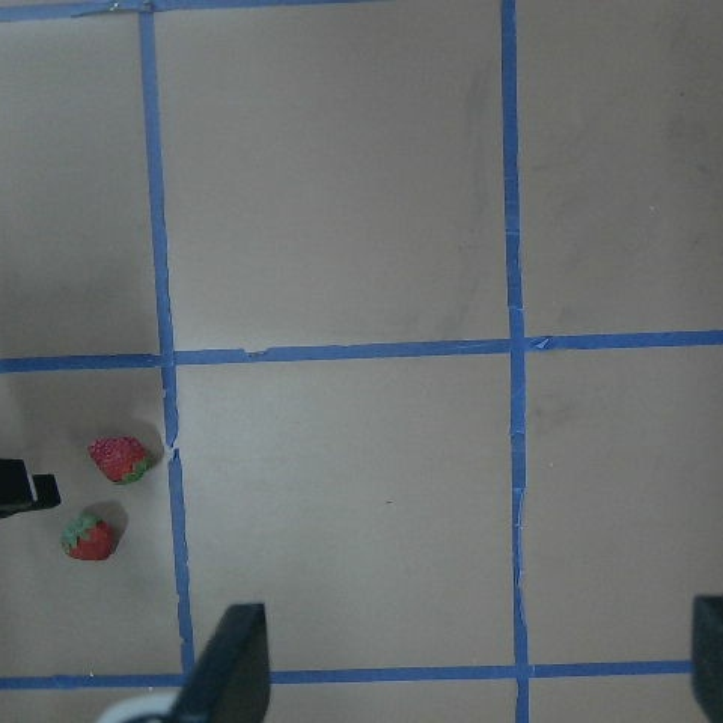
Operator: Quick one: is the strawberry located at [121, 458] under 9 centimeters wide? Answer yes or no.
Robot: Yes
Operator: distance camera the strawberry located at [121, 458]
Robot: 467 millimeters
